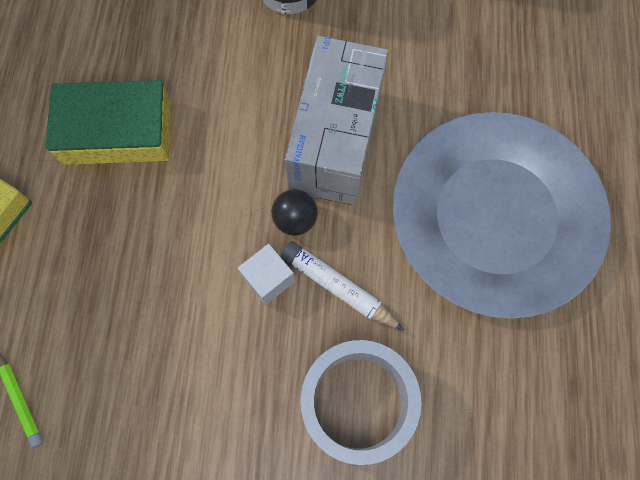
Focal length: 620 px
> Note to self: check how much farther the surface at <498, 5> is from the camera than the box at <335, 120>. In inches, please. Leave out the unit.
4.9
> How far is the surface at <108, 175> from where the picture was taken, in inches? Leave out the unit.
23.9
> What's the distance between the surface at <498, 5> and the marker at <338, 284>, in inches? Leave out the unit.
14.0
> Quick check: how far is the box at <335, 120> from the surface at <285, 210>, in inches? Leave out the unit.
3.5
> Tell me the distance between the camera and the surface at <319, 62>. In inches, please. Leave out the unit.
21.8
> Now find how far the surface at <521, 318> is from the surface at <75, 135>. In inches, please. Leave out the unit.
17.4
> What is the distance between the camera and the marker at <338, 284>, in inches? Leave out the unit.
21.9
